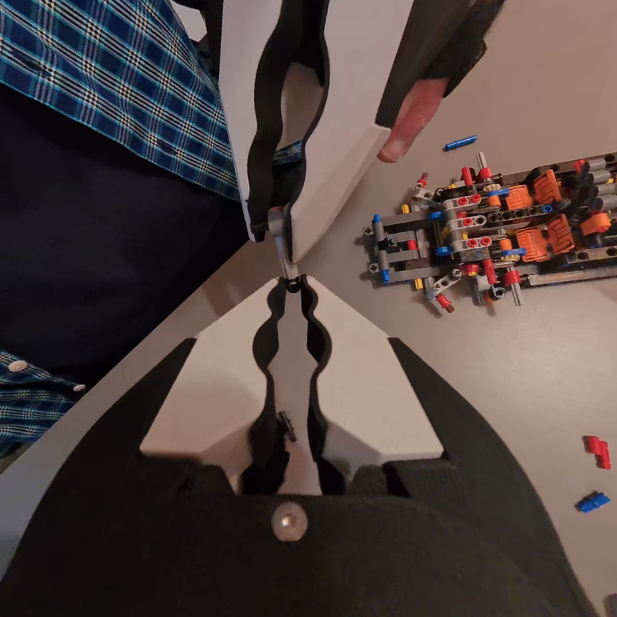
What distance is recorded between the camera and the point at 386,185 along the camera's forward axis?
274 mm

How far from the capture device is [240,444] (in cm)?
6.7

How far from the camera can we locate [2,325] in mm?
199

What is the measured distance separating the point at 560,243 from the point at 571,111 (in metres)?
0.135

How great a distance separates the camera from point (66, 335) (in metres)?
0.235

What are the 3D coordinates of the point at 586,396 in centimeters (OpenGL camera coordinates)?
(17.9, -5.7, -20.8)

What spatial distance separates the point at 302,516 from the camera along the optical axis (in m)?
0.051

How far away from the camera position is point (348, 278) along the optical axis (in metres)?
0.259

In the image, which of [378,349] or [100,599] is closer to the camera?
[100,599]

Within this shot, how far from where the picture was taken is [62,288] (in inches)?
8.42

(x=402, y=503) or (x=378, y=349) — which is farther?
(x=378, y=349)

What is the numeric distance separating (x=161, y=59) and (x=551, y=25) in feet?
1.092

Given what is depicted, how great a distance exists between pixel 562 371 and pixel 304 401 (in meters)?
0.177

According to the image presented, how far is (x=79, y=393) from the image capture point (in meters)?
0.309

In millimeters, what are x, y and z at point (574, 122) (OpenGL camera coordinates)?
(211, 148, -257)

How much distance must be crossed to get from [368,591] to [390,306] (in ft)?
0.704

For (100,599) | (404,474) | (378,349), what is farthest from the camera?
(378,349)

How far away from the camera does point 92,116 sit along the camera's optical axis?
0.605 ft

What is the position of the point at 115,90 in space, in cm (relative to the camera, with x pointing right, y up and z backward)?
(-12.6, 14.2, -19.5)

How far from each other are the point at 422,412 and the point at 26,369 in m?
0.286

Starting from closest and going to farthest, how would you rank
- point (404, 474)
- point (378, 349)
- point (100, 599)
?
point (100, 599) < point (404, 474) < point (378, 349)
